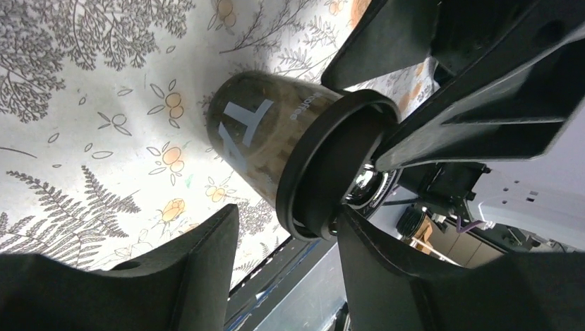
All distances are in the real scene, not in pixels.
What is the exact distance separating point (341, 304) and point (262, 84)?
0.77 meters

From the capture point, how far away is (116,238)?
0.19 metres

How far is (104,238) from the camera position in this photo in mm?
184

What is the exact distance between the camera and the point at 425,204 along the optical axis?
0.48 metres

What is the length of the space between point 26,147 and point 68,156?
17 mm

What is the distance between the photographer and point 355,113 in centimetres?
14.3

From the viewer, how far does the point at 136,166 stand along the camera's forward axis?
0.585ft

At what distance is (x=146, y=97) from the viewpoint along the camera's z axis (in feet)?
0.54

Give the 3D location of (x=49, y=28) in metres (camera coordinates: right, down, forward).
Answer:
(-0.098, -0.055, 0.122)

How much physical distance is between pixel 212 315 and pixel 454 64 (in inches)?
7.41

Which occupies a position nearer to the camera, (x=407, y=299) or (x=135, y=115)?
(x=407, y=299)

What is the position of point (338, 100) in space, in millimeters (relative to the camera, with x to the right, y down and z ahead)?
(22, -31, 143)

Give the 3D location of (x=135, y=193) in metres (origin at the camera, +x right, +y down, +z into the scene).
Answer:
(-0.097, 0.017, 0.186)

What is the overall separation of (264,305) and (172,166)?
291 millimetres

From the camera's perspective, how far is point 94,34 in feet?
0.44

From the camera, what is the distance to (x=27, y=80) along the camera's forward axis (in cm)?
12.4

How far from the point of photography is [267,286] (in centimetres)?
39.2

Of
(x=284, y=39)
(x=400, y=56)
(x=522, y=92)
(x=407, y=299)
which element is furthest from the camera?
(x=284, y=39)

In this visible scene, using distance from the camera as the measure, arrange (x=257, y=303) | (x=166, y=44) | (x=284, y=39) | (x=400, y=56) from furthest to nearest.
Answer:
(x=257, y=303) → (x=284, y=39) → (x=400, y=56) → (x=166, y=44)

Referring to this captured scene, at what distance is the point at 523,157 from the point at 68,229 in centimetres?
23.7

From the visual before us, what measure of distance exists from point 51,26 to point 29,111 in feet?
0.12

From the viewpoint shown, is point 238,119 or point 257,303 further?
point 257,303
